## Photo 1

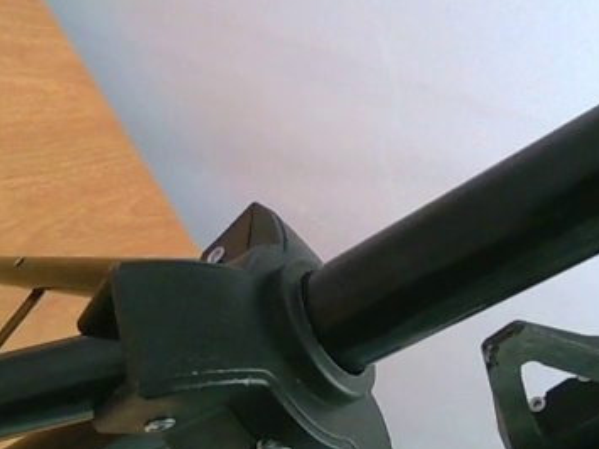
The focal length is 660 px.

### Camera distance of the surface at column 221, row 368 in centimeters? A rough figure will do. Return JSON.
{"answer_cm": 9}

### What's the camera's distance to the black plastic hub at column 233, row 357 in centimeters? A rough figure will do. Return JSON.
{"answer_cm": 9}

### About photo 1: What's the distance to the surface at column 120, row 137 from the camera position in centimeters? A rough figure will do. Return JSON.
{"answer_cm": 61}

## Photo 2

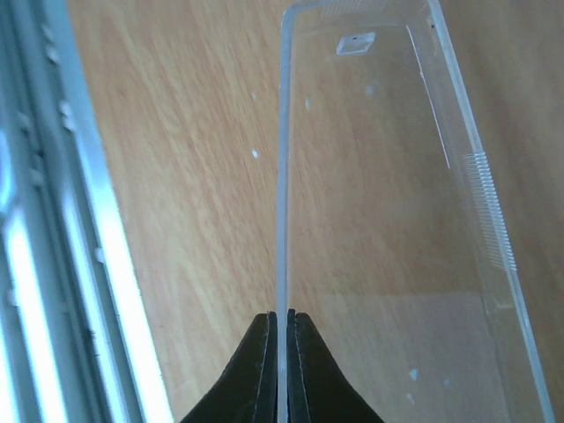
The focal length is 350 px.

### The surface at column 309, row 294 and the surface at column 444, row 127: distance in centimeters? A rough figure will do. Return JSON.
{"answer_cm": 10}

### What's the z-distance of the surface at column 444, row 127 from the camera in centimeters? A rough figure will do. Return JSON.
{"answer_cm": 16}

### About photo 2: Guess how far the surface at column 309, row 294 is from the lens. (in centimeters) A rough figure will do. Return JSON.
{"answer_cm": 15}

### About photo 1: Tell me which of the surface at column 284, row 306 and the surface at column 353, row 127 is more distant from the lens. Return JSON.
{"answer": "surface at column 353, row 127"}

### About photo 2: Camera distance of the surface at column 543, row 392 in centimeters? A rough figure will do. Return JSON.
{"answer_cm": 14}

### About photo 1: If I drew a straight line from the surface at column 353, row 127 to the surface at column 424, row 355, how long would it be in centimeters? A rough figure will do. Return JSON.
{"answer_cm": 23}

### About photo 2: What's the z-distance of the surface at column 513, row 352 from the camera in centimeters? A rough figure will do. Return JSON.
{"answer_cm": 15}

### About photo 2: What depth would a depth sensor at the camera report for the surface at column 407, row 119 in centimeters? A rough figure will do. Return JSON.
{"answer_cm": 16}

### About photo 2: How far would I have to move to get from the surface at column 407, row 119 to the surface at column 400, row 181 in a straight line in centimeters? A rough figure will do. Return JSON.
{"answer_cm": 3}

